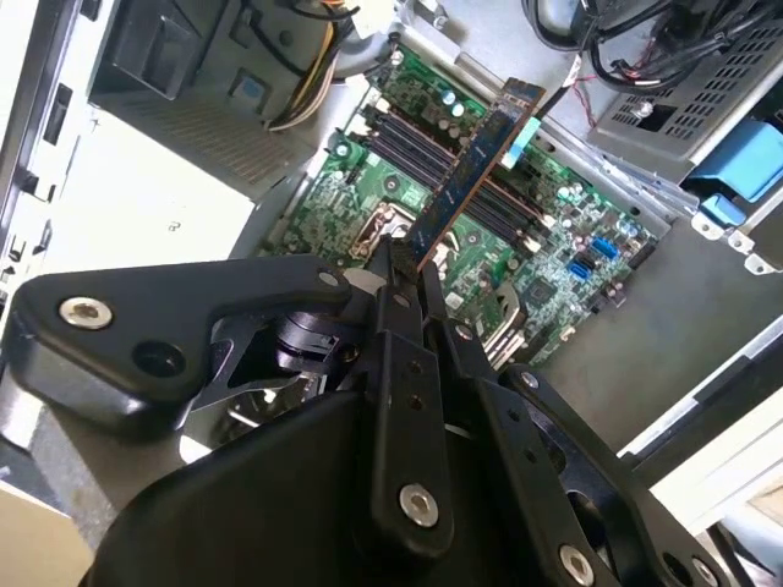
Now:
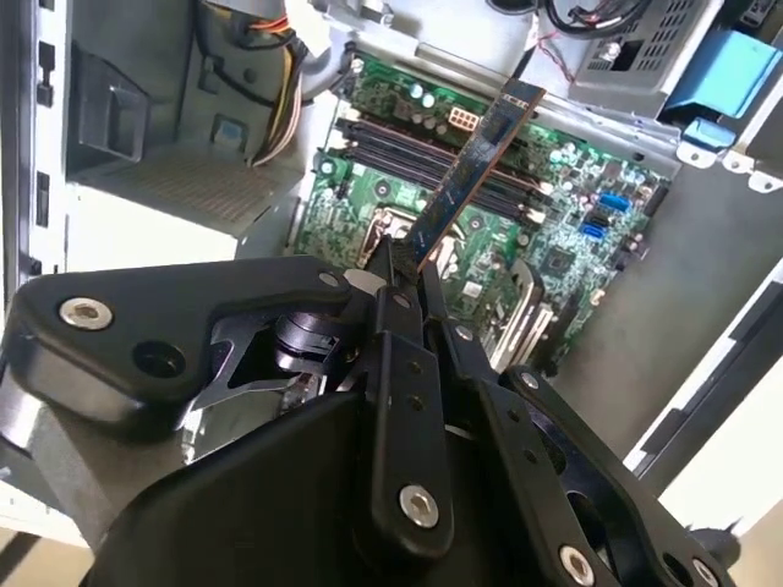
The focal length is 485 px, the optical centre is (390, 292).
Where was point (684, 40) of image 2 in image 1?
[721, 120]
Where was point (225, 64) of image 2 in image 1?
[263, 20]
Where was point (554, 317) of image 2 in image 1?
[525, 344]
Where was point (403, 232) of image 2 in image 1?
[402, 231]
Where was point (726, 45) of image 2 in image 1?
[758, 135]
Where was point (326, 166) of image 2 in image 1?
[341, 149]
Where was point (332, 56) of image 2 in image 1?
[373, 42]
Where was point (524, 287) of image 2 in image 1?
[508, 310]
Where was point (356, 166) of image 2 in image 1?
[371, 156]
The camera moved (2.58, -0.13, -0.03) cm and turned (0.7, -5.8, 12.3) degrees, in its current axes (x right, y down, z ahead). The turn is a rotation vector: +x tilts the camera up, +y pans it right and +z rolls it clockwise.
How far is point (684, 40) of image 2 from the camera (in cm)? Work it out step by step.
Match in image 1: (721, 120)
Lens distortion: small
Corrected for the turn = (721, 120) rotated by (-0.7, 5.8, -12.3) degrees = (748, 38)
Shift in x = 748 - 684 = 64 px
Pixels from centre = 748 - 390 = 358 px
Depth = (focal length * move right - pixels from centre * move ahead) / shift = (485 * 2.58 - 358 * (-0.03)) / 64 = (1251.3 - (-10.74)) / 64 = 1262.04 / 64 = 19.7 cm
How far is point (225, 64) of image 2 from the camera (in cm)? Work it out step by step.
Match in image 1: (263, 20)
Lens distortion: small
Corrected for the turn = (263, 20) rotated by (-0.7, 5.8, -12.3) degrees = (262, 62)
Shift in x = 262 - 225 = 37 px
Pixels from centre = 262 - 390 = -128 px
Depth = (focal length * move right - pixels from centre * move ahead) / shift = (485 * 2.58 - (-128) * (-0.03)) / 37 = (1251.3 - 3.84) / 37 = 1247.46 / 37 = 33.7 cm
